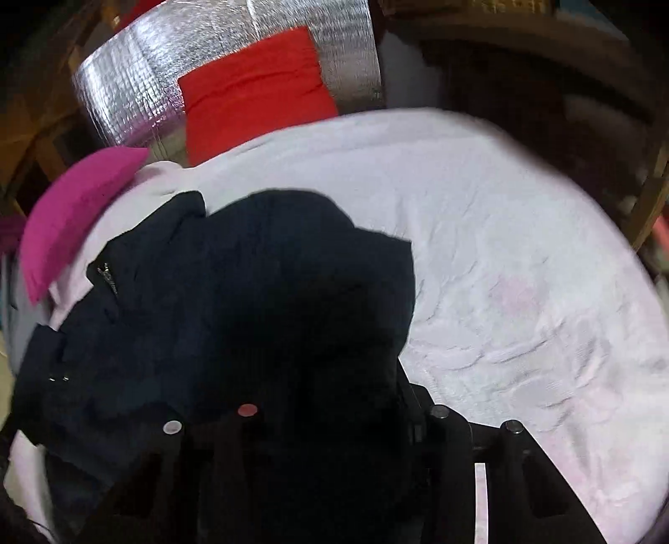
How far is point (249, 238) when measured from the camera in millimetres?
175

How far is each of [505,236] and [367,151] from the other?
213 millimetres

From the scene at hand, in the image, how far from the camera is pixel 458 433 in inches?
2.43

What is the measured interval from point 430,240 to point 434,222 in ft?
0.074

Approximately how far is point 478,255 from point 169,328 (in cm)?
24.8

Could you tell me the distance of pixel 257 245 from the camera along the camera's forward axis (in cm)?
16.8

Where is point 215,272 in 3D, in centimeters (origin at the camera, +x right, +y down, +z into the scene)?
(-9.2, -1.5, 17.5)

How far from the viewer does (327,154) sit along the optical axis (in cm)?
31.8

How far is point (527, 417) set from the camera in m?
0.107

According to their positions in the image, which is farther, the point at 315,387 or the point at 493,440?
the point at 315,387

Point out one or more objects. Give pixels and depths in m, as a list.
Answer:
- jacket (188, 314): 0.165 m

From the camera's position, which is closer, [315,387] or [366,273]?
[315,387]

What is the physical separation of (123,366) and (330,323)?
17.9 centimetres

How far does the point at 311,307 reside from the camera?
12.8 cm

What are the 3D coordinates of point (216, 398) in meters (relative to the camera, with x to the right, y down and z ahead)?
(-0.068, 0.059, 0.122)

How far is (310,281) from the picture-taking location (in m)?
0.136

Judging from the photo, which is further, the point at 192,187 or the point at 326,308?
the point at 192,187

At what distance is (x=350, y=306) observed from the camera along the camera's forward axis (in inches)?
4.79
